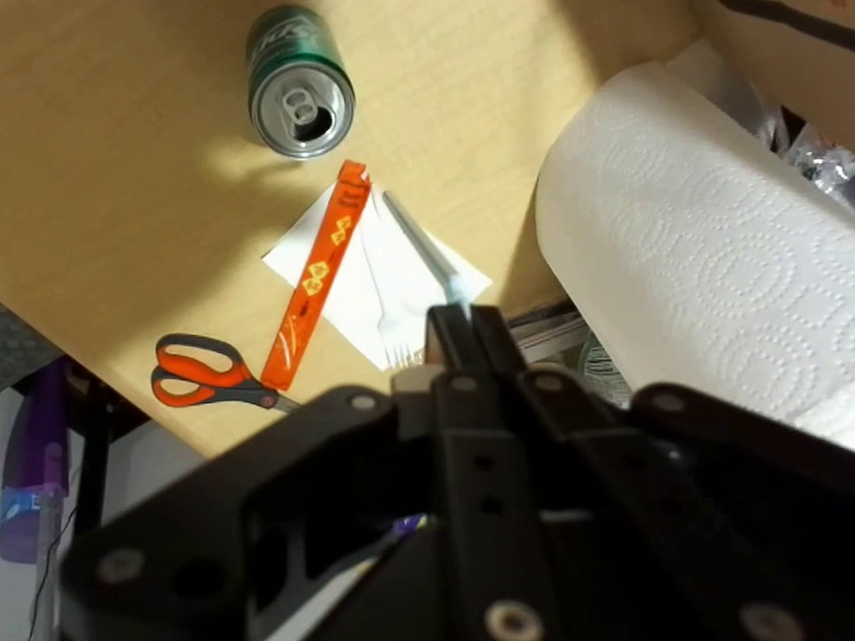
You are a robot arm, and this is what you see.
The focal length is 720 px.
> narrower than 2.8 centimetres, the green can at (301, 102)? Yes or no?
No.
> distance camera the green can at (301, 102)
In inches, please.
It's roughly 14.7 inches from the lens.
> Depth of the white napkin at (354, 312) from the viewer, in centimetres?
Its depth is about 58.2 centimetres.
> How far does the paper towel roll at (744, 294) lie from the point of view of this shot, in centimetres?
I'd estimate 34.1 centimetres.
